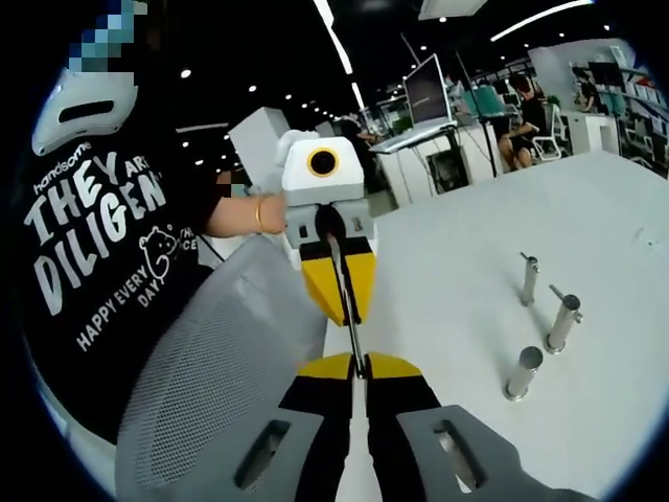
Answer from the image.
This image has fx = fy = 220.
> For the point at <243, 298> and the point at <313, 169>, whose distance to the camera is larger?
point at <243, 298>
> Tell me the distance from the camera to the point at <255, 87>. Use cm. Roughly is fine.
272
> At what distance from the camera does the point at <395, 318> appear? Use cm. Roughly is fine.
28
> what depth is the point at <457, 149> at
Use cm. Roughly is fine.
74
